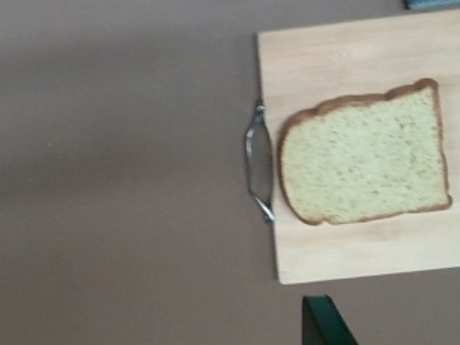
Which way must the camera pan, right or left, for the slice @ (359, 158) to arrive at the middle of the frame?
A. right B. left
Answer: A
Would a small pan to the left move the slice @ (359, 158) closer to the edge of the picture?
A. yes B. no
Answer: A
